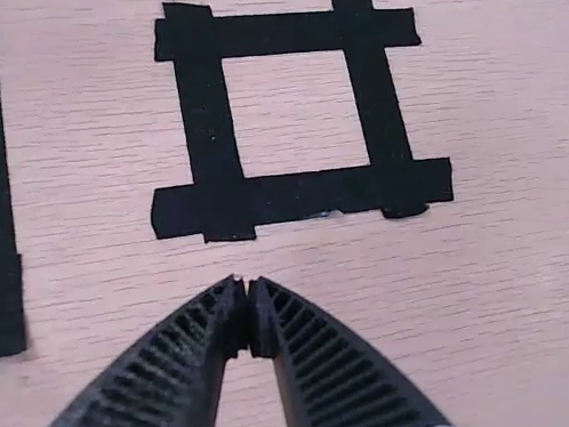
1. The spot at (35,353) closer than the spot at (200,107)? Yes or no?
Yes
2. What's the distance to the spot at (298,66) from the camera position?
0.210 metres
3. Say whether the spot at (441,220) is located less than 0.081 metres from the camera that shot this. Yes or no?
No
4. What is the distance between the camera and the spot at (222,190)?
0.189 metres
